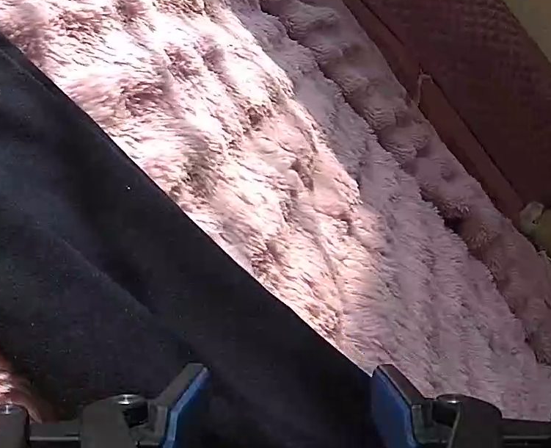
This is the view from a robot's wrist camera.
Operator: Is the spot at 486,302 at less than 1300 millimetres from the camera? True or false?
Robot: true
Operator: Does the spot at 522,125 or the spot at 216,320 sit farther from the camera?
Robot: the spot at 522,125
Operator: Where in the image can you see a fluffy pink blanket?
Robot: 221,63
